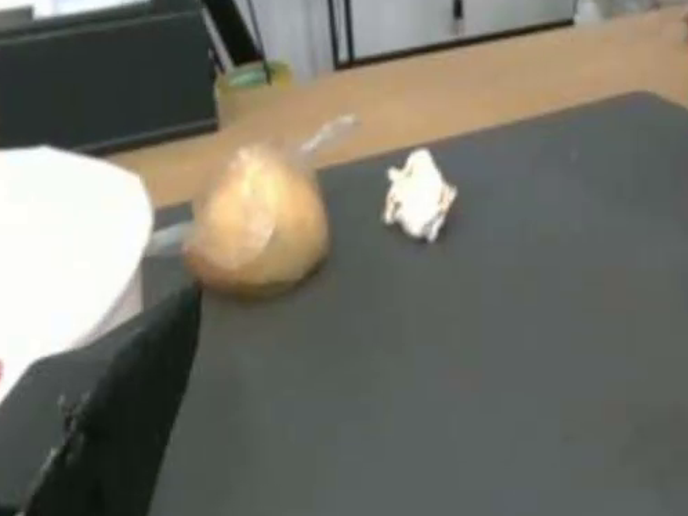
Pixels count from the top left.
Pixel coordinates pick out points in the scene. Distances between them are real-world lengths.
The distance of the point at (290, 346) from the point at (126, 397) is about 271 millimeters.
The straight-line distance between the point at (281, 508) and the point at (94, 238) is 127 millimeters.
Comparing the point at (290, 346) with the point at (94, 238), the object at greater depth is the point at (290, 346).
Measured from the camera, the farther of the point at (158, 72) and the point at (687, 477) is the point at (158, 72).
The range from the camera to the point at (126, 397) is 102 millimeters.
Between the point at (158, 72) and the point at (69, 399), the distance is 599 millimeters.
When the point at (281, 508) and the point at (69, 399) are compared by camera distance, the farther is the point at (281, 508).
